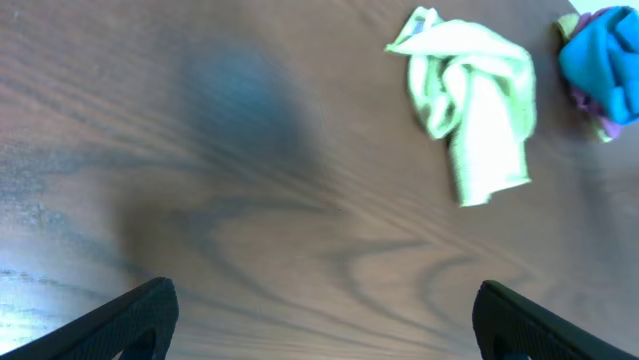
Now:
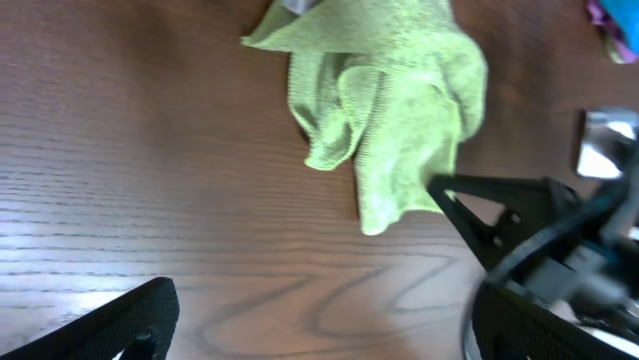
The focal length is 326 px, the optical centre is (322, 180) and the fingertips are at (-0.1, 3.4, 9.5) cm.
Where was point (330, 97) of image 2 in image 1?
[437, 89]
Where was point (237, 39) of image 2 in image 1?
[383, 48]
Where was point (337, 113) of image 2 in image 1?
[444, 96]
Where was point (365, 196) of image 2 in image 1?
[464, 169]
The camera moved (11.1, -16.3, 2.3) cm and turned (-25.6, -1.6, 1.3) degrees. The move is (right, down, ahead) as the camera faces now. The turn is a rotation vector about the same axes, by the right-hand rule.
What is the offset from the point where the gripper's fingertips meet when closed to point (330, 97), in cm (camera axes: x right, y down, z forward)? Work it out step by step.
Same point in image 1: (437, 89)
Lens distortion: small
With the camera's turn undone = (437, 89) rotated by (25.6, 1.6, -1.3) degrees = (477, -112)
Disparity in y = -112 − 97 = -209 px
Pixels from centre = -112 − 180 = -292 px
Depth = (focal length × move down − pixels from centre × move ahead) ÷ disparity = (326 × (-16.3) − (-292) × 2.3) ÷ (-209) = (-5313.8 − (-671.6)) ÷ (-209) = -4642.2 ÷ (-209) = 22.2 cm
Right of the camera = (x − centre x) × depth ÷ focal length = (330 − 322) × 22.2 ÷ 326 = 0.5 cm
Down from the camera = (y − centre y) × depth ÷ focal length = (97 − 180) × 22.2 ÷ 326 = -5.7 cm
From the fingertips = (right, down, depth) − fingertips = (0.5, -5.7, 22.2) − (-0.1, 3.4, 9.5) = (0.6, -9.1, 12.7) cm
Would closing now pinch that exact spot? no
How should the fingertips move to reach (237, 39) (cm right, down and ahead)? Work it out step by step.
Same point in image 1: (383, 48)
Lens distortion: small
With the camera's turn undone = (383, 48) rotated by (25.6, 1.6, -1.3) degrees = (411, -182)
Disparity in y = -182 − 39 = -221 px
Pixels from centre = -182 − 180 = -362 px
Depth = (focal length × move down − pixels from centre × move ahead) ÷ disparity = (326 × (-16.3) − (-362) × 2.3) ÷ (-221) = (-5313.8 − (-832.6)) ÷ (-221) = -4481.2 ÷ (-221) = 20.3 cm
Right of the camera = (x − centre x) × depth ÷ focal length = (237 − 322) × 20.3 ÷ 326 = -5.3 cm
Down from the camera = (y − centre y) × depth ÷ focal length = (39 − 180) × 20.3 ÷ 326 = -8.8 cm
From the fingertips = (right, down, depth) − fingertips = (-5.3, -8.8, 20.3) − (-0.1, 3.4, 9.5) = (-5.2, -12.2, 10.8) cm
Would closing now pinch that exact spot? no
